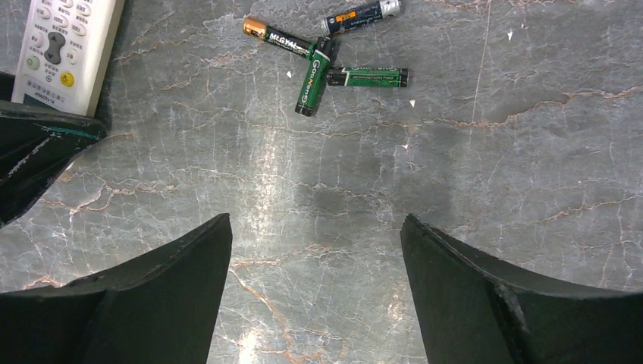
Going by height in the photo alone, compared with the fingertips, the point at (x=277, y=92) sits higher.
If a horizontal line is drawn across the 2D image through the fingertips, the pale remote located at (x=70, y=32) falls above it.
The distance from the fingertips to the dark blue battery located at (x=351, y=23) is 0.11 m.
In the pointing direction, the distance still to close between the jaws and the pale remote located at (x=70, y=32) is 0.11 m.
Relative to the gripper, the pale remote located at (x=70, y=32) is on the left.
